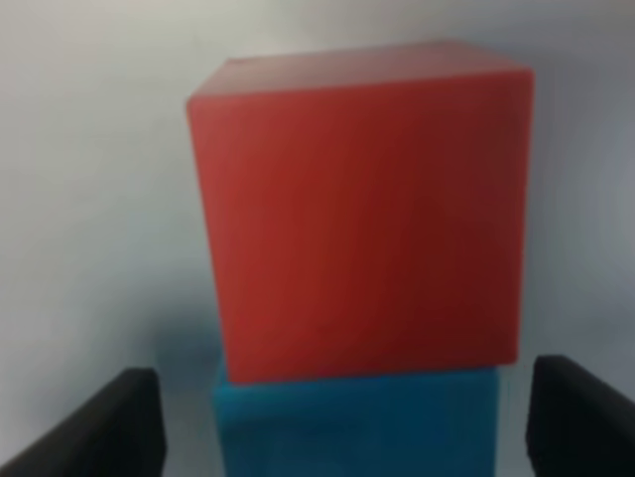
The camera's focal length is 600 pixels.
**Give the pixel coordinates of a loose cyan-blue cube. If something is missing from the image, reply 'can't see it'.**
column 352, row 421

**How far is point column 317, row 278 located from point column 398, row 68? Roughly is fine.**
Straight line: 30 millimetres.

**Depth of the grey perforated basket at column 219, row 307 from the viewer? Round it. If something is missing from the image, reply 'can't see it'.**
can't see it

